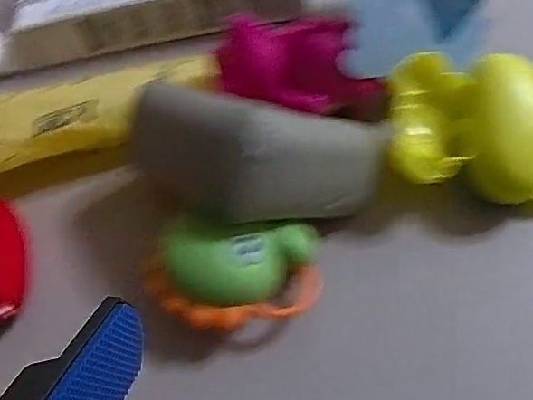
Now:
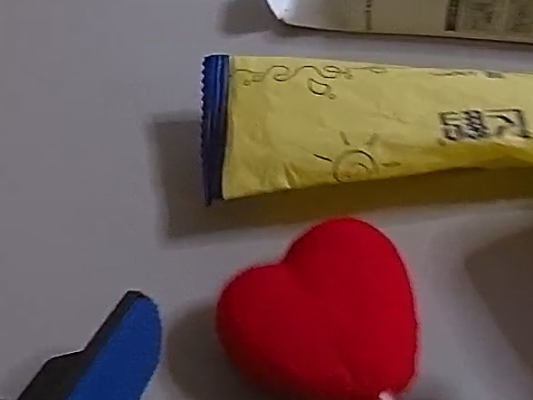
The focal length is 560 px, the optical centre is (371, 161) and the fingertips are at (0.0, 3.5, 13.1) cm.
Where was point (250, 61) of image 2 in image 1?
out of view
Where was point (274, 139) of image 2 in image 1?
out of view
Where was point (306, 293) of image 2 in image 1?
out of view
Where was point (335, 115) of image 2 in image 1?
out of view
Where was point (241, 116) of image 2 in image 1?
out of view
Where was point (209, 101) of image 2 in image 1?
out of view
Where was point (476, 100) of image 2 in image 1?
[61, 103]
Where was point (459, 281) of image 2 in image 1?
[74, 232]
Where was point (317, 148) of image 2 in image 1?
out of view
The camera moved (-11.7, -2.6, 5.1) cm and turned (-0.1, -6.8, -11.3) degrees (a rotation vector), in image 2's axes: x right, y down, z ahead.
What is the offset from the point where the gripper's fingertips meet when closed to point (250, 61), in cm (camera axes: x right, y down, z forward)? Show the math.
Same point in image 1: out of view, so can't triangulate
Estimated depth ~ 16.1 cm
Right of the camera = (x - centre x) * depth / focal length = (250 - 371) * 16.1 / 560 = -3.5 cm
Down from the camera = (y - centre y) * depth / focal length = (61 - 161) * 16.1 / 560 = -2.9 cm
Offset = (right, down, depth) - fingertips = (-3.5, -2.9, 16.1) - (0.0, 3.5, 13.1) = (-3.5, -6.4, 3.0) cm
Between the fingers? no
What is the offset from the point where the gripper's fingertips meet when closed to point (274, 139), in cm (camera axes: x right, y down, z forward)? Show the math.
Same point in image 1: out of view, so can't triangulate
Estimated depth ~ 14.6 cm
Right of the camera = (x - centre x) * depth / focal length = (274 - 371) * 14.6 / 560 = -2.5 cm
Down from the camera = (y - centre y) * depth / focal length = (139 - 161) * 14.6 / 560 = -0.6 cm
Offset = (right, down, depth) - fingertips = (-2.5, -0.6, 14.6) - (0.0, 3.5, 13.1) = (-2.5, -4.1, 1.5) cm
Between the fingers? no
